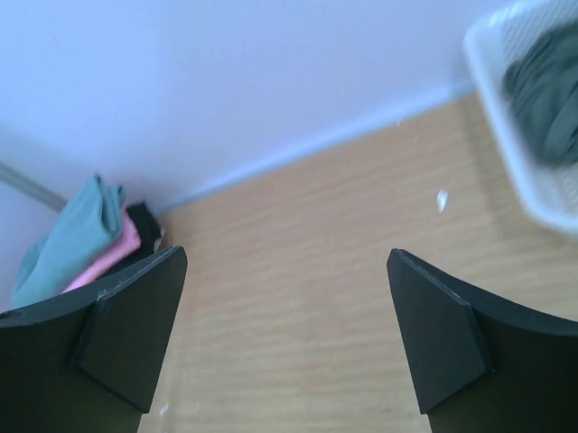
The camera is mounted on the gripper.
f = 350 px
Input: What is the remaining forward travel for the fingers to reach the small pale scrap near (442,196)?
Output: Around 25.5 centimetres
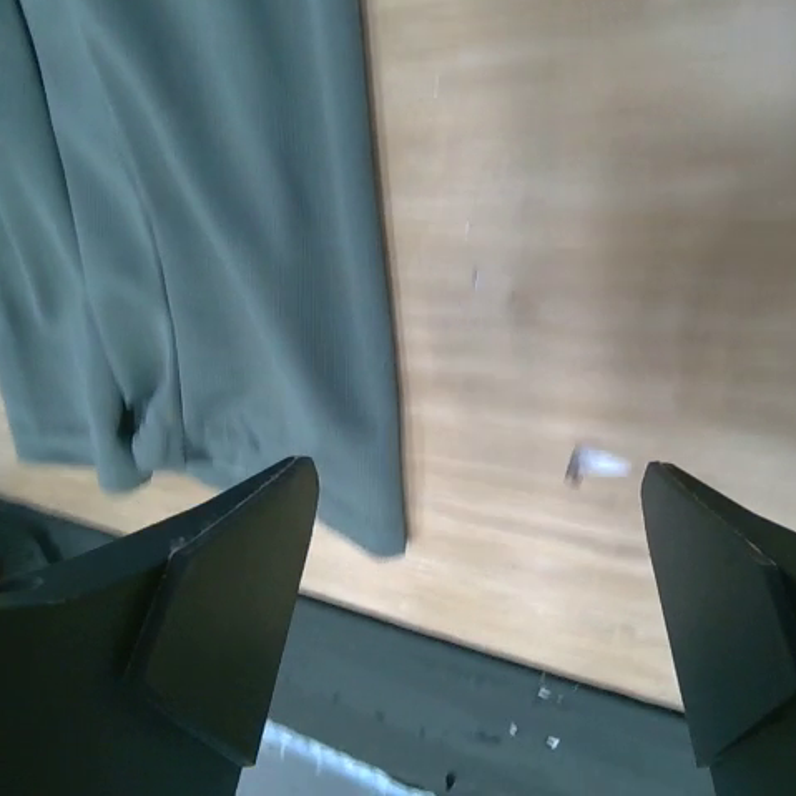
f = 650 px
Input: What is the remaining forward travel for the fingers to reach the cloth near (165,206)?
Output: Around 9.4 centimetres
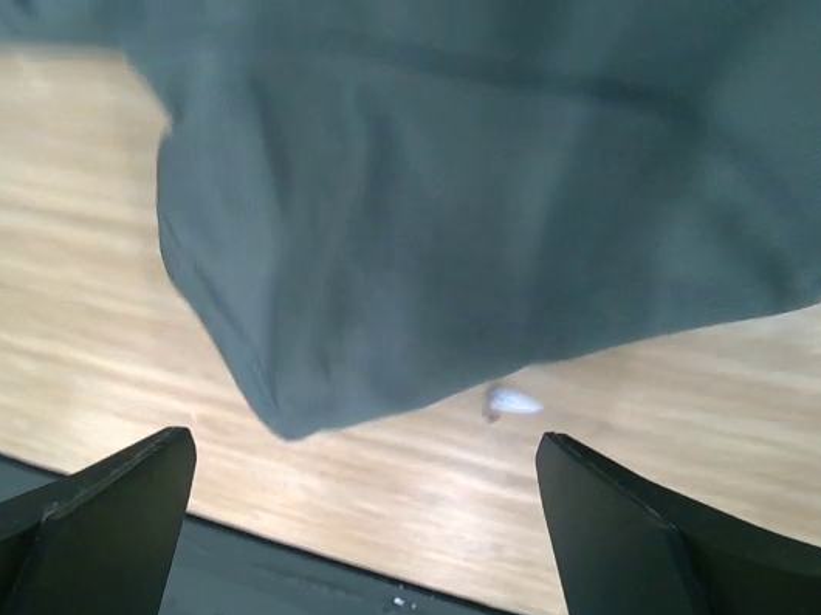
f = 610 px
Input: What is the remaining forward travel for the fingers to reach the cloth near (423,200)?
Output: Around 5.6 centimetres
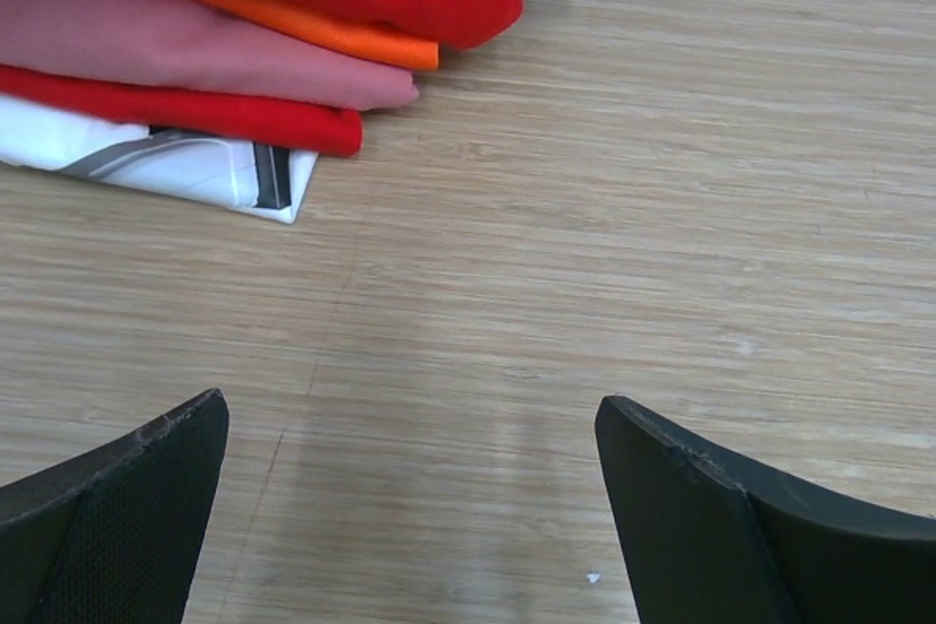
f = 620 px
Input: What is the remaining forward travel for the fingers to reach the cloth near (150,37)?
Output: Around 11.9 centimetres
